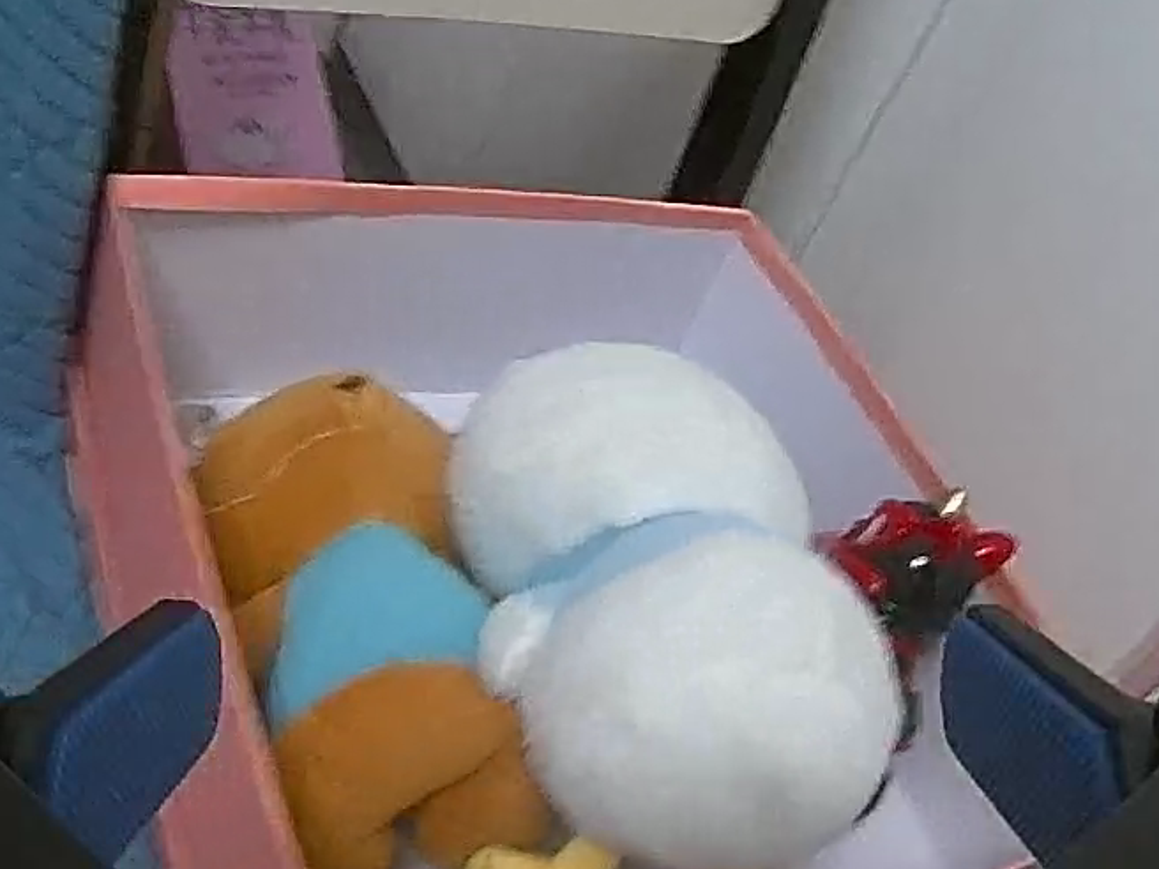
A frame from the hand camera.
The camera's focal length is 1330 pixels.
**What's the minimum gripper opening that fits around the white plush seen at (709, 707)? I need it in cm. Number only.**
10.6

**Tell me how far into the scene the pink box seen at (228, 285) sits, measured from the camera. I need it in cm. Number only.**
52.2

